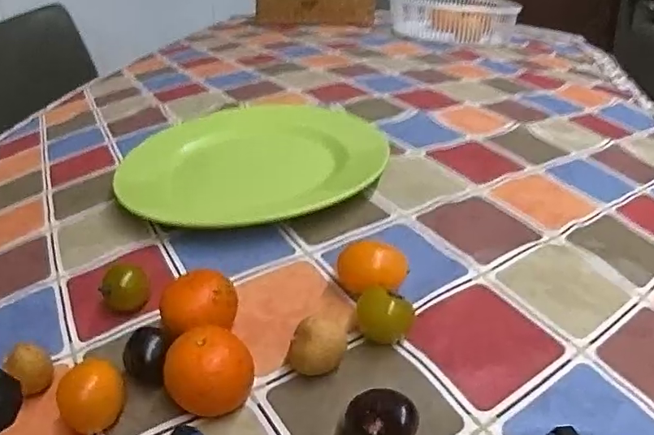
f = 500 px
Can I get the width of the green fruit at (387, 316)? Approximately 2.8 cm
Estimate the distance from the camera to the white basket. Approximately 80.0 cm
